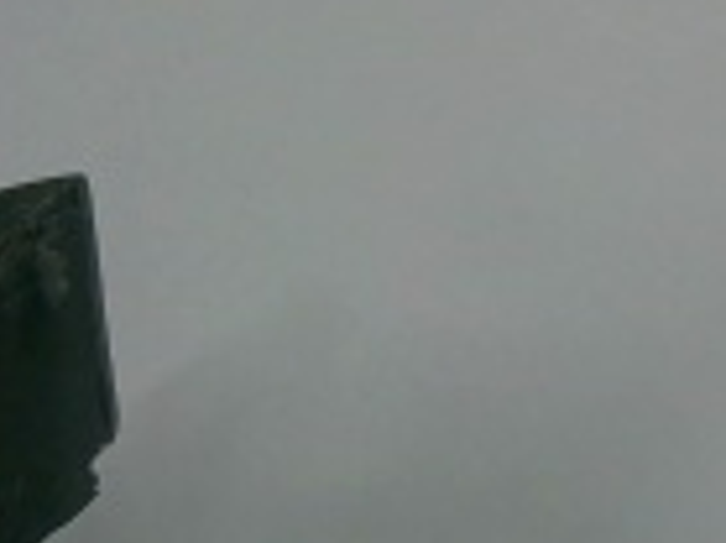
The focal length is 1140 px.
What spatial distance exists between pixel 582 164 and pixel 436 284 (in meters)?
0.033

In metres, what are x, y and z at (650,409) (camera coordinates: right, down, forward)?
(0.039, 0.019, 0.151)

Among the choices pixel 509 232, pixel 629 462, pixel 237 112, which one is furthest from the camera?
pixel 237 112

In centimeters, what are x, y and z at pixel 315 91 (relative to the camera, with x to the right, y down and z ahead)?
(-0.7, -3.1, 19.5)

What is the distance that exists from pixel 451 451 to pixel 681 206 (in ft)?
0.178

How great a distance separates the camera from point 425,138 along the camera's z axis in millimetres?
186

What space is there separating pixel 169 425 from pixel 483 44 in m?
0.086

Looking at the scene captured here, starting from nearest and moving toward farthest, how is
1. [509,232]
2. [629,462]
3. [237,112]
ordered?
[629,462] → [509,232] → [237,112]

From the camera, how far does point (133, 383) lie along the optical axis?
0.531ft

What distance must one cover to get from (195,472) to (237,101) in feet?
0.225

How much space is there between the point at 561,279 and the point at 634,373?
1.9cm

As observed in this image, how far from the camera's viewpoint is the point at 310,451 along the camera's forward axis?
0.153 m

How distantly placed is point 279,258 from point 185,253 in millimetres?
14

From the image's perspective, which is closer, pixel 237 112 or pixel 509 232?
pixel 509 232

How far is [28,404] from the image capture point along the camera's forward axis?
81 mm

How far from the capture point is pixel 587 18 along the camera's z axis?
200 millimetres

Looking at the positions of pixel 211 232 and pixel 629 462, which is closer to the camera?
pixel 629 462

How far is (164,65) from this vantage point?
7.95 inches

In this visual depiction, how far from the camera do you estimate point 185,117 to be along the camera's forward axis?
0.635 feet

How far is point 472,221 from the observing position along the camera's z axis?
0.570 feet

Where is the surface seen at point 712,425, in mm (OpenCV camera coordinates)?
(47, 21, 148)

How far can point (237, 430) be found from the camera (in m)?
0.156

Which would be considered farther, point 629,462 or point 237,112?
point 237,112
